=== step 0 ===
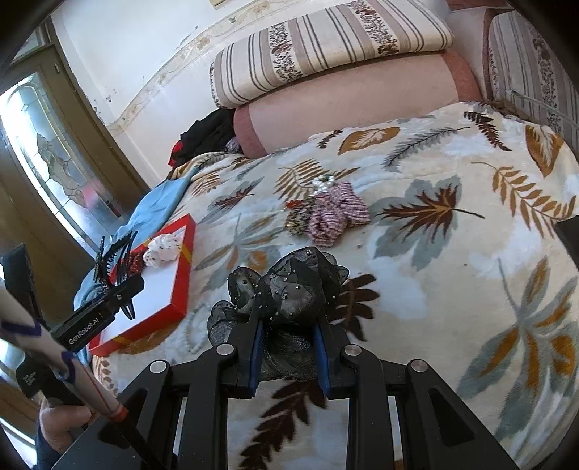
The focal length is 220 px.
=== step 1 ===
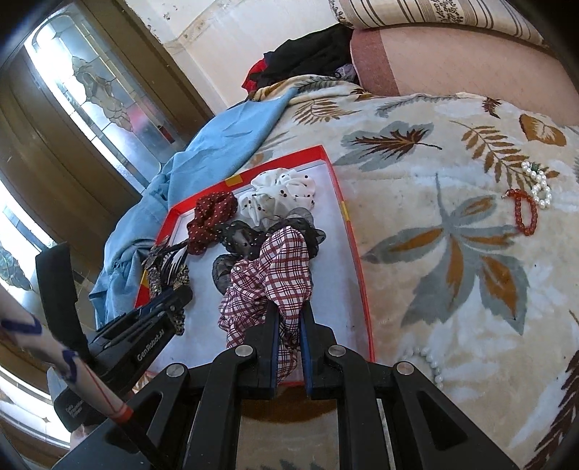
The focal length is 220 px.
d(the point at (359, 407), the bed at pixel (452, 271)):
14.6 centimeters
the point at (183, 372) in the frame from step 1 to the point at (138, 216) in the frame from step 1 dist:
40.6 centimeters
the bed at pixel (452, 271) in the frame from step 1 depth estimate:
13.9 centimeters
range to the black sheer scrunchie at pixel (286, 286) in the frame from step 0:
10.2 centimeters
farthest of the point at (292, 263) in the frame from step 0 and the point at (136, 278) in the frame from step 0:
the point at (136, 278) in the frame from step 0
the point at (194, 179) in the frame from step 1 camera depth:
41.3 centimeters
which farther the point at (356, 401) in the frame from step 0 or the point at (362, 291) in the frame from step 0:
the point at (362, 291) in the frame from step 0
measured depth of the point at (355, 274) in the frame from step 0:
21.2 centimeters
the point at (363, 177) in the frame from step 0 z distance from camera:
31.6 centimeters
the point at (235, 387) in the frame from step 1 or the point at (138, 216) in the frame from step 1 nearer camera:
the point at (235, 387) in the frame from step 1
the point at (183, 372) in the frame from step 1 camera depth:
6.3 centimeters
